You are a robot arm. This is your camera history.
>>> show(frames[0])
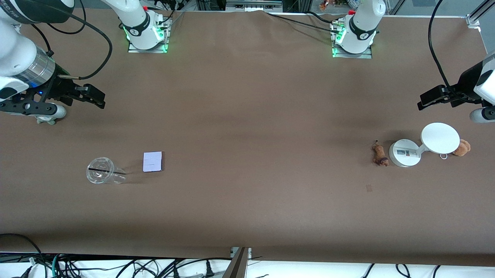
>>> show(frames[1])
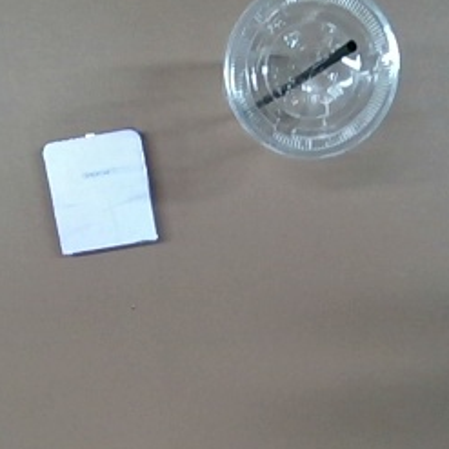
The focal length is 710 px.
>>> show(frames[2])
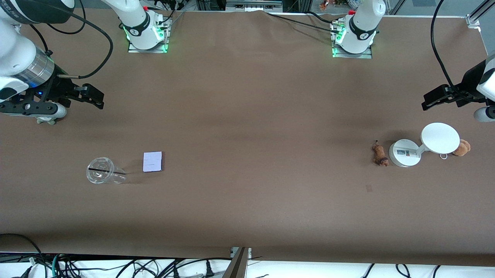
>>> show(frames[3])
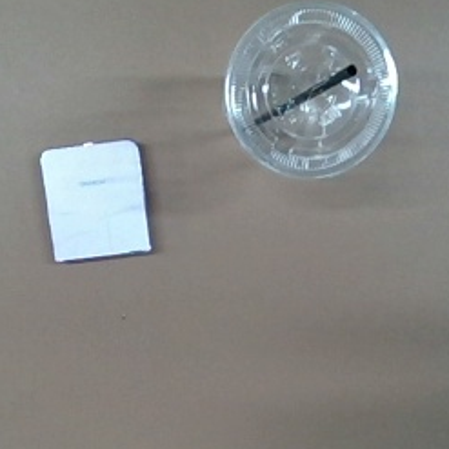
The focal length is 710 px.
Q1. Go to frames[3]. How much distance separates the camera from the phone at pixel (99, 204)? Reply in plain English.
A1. The phone at pixel (99, 204) appears at a camera distance of 53.5 cm.

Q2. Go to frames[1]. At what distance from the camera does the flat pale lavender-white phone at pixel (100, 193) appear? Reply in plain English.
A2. Looking through the camera, the flat pale lavender-white phone at pixel (100, 193) is about 53.3 cm away.

